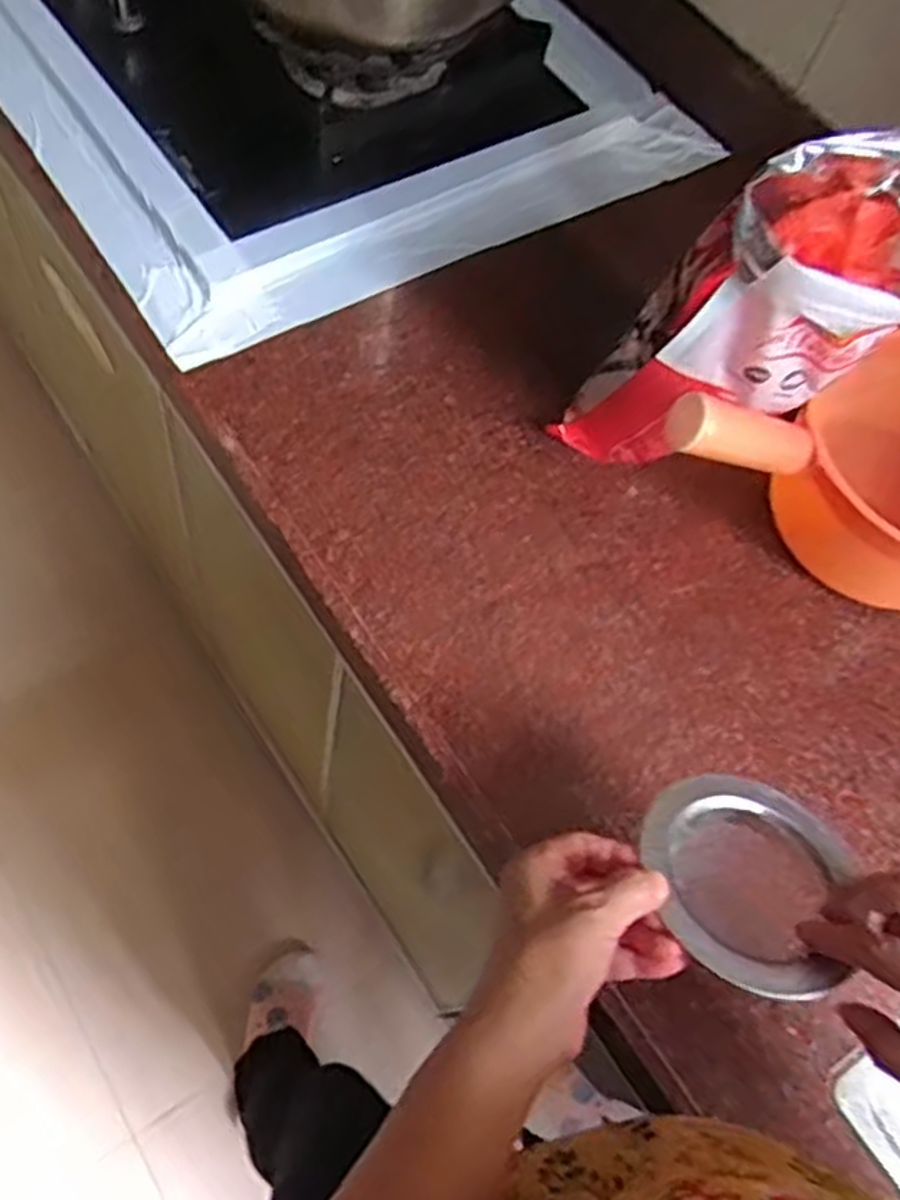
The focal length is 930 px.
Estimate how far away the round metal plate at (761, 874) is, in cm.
43.6
